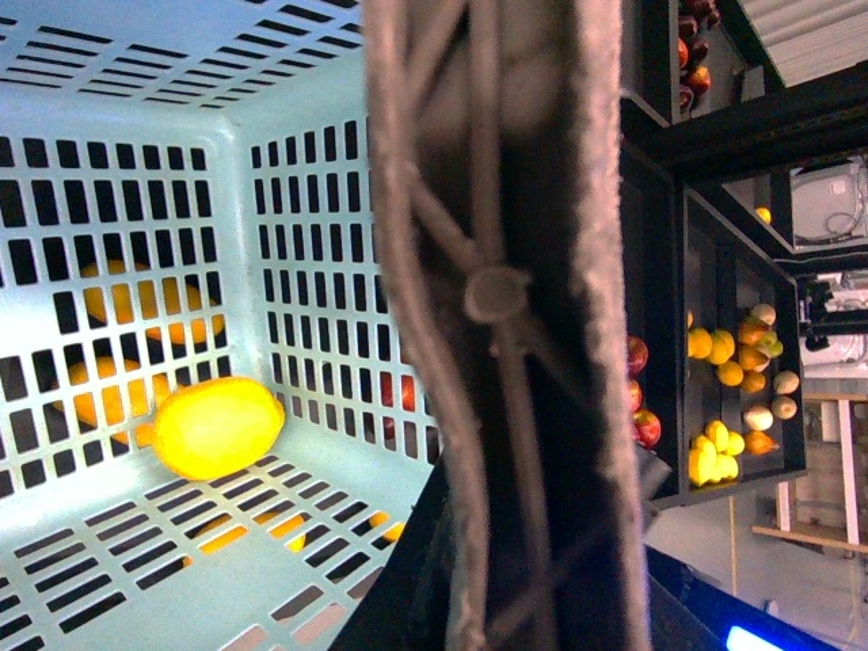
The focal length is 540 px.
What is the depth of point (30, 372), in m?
0.267
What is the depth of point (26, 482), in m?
0.276
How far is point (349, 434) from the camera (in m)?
0.329
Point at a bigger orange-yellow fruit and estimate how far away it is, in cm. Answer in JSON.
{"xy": [219, 426], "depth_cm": 31.2}
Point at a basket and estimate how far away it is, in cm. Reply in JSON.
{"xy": [182, 139], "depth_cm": 30.5}
